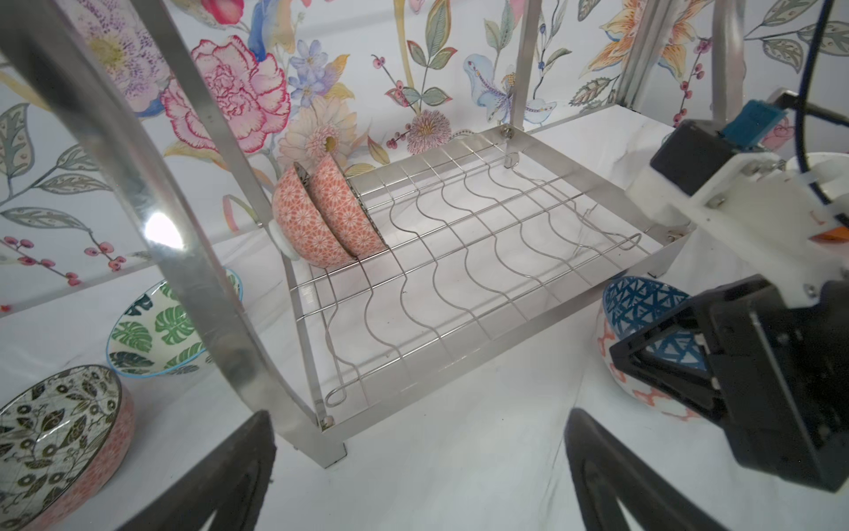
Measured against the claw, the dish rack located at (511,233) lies right.
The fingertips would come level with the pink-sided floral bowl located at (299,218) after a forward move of 0.201 m.
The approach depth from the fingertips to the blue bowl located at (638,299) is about 0.132 m.
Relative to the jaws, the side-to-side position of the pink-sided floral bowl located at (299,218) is 0.113 m to the left.
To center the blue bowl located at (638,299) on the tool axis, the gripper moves 0.170 m to the right and 0.044 m down.
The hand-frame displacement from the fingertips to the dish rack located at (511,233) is 0.118 m to the right, 0.060 m down and 0.299 m forward.
